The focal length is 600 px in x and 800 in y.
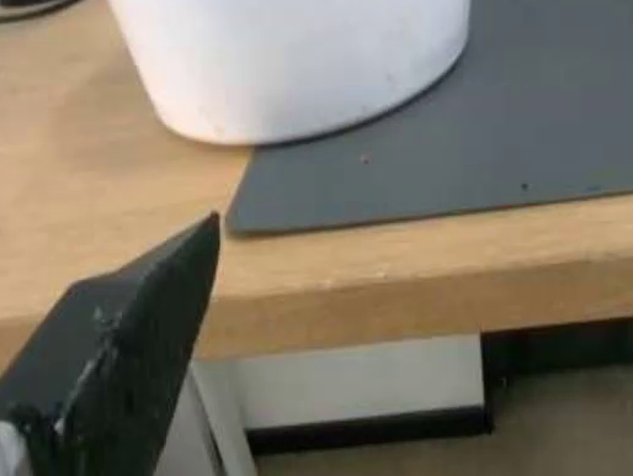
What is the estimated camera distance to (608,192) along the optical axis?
0.731ft

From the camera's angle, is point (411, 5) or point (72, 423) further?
point (411, 5)

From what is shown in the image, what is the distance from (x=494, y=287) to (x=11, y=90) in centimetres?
40.2

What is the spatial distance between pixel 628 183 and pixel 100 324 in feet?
0.667

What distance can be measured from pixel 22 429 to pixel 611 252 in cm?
19.1

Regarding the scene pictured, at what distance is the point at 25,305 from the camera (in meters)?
0.267

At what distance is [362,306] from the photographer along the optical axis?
233 mm

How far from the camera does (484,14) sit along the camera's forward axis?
381 mm

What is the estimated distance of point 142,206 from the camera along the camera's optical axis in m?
0.305

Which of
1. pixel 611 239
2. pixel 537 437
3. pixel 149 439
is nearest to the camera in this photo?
pixel 149 439

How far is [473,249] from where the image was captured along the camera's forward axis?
8.84 inches

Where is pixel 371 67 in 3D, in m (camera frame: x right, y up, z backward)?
(0.028, 0.062, -0.290)

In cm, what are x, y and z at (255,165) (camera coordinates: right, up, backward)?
(-2.8, 2.7, -30.1)

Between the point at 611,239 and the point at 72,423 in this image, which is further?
the point at 611,239

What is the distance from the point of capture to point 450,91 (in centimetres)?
31.1

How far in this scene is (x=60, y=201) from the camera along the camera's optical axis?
1.071 ft

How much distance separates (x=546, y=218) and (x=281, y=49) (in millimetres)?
132

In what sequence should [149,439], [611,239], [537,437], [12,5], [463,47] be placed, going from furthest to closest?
[537,437] > [12,5] > [463,47] > [611,239] > [149,439]

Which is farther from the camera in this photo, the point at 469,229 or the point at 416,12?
the point at 416,12

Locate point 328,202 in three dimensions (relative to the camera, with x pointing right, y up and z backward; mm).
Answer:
(6, 12, -264)

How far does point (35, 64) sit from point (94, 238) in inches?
10.92

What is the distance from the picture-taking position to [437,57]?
12.17 inches

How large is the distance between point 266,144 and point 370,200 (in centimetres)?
7.7
